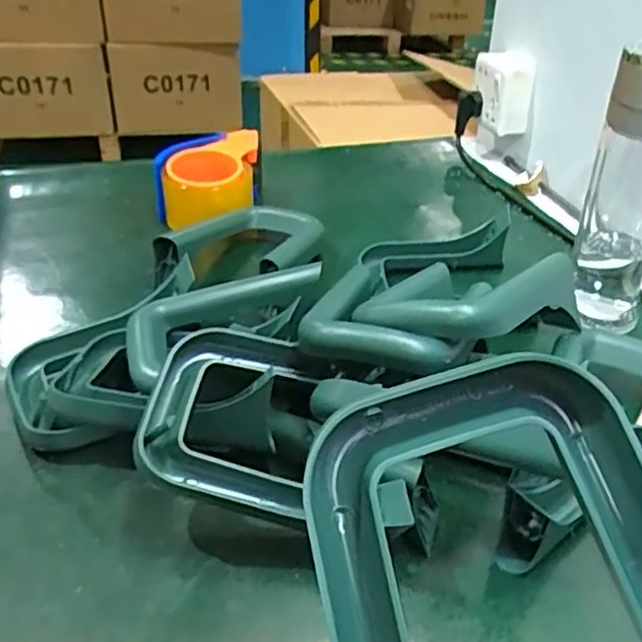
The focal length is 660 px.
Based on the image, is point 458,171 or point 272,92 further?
point 272,92

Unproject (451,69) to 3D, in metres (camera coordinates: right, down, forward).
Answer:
(0.264, -0.510, 1.300)

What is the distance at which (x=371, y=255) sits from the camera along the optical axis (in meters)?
0.646

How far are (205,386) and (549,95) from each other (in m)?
0.878

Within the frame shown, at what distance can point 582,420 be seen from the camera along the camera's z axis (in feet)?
0.762

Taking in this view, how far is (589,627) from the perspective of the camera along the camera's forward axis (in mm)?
359

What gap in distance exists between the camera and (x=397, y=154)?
0.908m

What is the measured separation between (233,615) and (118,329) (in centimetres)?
24.3

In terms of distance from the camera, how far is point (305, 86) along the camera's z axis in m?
1.151

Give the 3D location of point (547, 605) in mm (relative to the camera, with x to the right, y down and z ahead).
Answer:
(128, 159, 370)

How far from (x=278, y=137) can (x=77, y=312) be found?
69.4cm

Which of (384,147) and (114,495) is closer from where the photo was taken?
(114,495)

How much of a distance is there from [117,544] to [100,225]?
434 millimetres

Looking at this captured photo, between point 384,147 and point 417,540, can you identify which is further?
point 384,147

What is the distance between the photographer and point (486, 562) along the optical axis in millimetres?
392

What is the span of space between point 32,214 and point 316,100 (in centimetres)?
55.1

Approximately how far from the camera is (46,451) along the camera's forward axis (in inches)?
17.75

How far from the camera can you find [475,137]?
0.970 metres

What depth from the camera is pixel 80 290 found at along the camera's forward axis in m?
0.650

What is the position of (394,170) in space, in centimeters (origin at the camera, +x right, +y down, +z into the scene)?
(9.9, -20.3, 87.3)

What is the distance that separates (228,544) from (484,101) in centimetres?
68.0

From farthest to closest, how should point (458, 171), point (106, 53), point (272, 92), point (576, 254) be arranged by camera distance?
point (106, 53), point (272, 92), point (458, 171), point (576, 254)

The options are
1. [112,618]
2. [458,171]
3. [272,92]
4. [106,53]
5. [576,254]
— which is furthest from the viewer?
[106,53]
